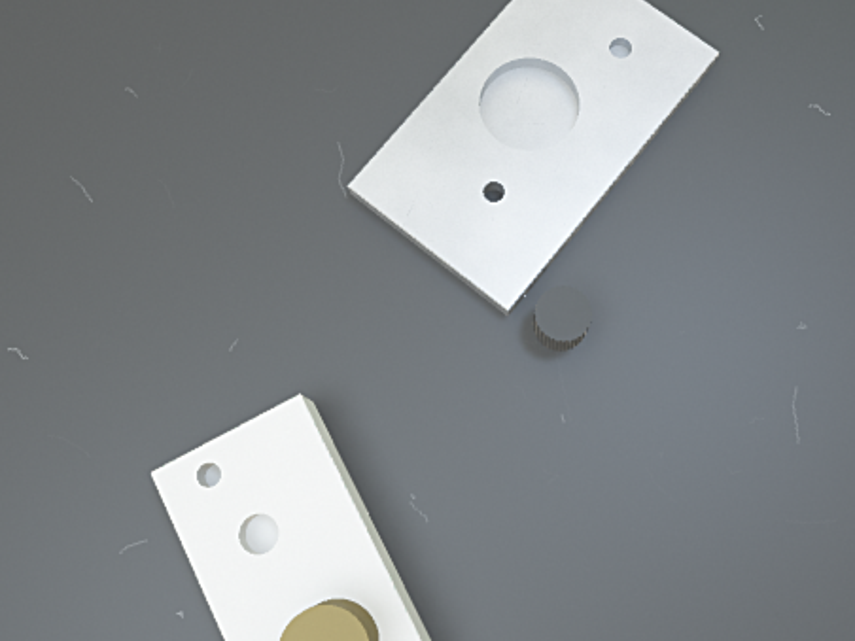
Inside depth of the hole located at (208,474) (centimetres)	1
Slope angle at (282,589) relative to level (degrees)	0
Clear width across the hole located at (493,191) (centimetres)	1
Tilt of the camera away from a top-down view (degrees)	13
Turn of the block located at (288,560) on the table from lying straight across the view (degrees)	63
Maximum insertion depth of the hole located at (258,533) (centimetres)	1
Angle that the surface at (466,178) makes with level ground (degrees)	0
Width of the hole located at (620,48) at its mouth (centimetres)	1
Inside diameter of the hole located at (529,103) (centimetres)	4
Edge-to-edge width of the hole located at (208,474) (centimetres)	1
